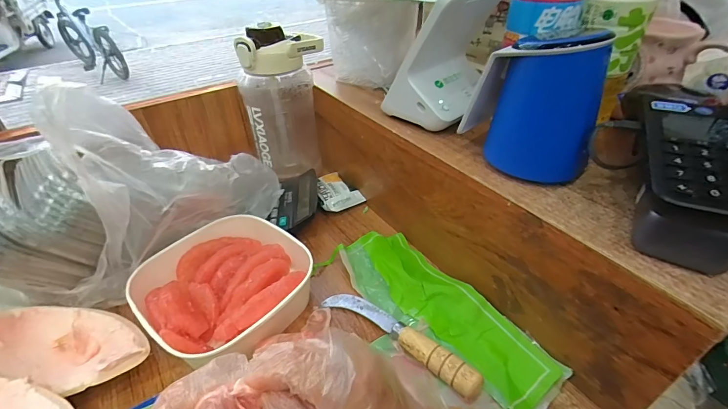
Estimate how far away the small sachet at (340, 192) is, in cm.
54.7
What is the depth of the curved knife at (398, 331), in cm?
36.4
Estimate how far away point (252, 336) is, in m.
0.374
